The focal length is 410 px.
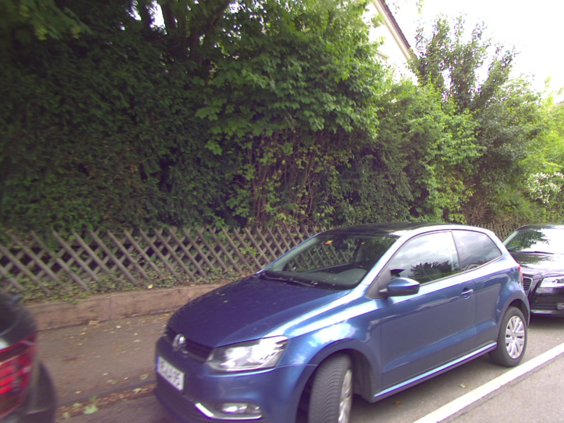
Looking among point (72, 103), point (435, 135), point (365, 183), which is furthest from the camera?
point (435, 135)

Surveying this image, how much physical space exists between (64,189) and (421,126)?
6.56 meters

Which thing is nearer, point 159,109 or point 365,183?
point 159,109

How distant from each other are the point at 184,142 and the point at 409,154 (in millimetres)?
5335

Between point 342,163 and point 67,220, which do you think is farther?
point 342,163

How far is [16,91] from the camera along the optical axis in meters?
4.59

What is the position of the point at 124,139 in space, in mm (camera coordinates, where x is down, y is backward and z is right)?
(-879, -5303, -1966)

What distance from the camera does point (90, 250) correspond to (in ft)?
17.8

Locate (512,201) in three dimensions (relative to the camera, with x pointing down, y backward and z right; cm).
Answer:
(-29, -1169, 693)

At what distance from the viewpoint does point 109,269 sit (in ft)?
17.5

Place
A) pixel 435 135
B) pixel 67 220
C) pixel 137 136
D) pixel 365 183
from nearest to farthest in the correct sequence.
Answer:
1. pixel 67 220
2. pixel 137 136
3. pixel 365 183
4. pixel 435 135

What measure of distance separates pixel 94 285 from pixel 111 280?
0.68ft

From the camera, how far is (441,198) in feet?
30.7

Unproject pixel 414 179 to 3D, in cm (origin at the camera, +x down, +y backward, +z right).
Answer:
(-73, -939, 316)

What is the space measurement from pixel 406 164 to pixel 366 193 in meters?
1.76

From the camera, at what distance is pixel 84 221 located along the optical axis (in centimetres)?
517

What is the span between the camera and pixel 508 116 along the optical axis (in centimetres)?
1098

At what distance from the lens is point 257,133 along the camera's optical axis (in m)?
6.26

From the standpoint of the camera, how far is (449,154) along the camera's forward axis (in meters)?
9.22

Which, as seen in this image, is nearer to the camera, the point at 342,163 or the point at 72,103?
the point at 72,103

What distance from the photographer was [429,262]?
4704 mm

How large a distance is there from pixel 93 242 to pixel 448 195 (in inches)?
308

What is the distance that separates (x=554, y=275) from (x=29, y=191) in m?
6.78
